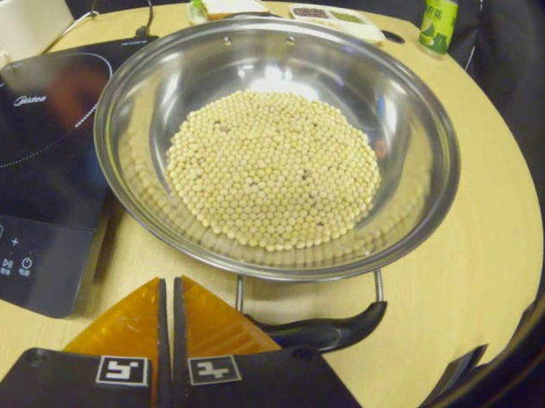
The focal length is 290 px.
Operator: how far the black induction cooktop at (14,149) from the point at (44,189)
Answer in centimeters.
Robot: Approx. 7.5 cm
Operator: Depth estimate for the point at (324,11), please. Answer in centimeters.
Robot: Approx. 42.6 cm
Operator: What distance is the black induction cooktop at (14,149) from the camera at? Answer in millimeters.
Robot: Approx. 166 mm
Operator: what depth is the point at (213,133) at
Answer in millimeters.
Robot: Approx. 239 mm
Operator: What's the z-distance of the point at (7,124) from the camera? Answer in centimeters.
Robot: Approx. 17.8 cm
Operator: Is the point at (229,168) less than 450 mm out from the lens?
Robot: Yep
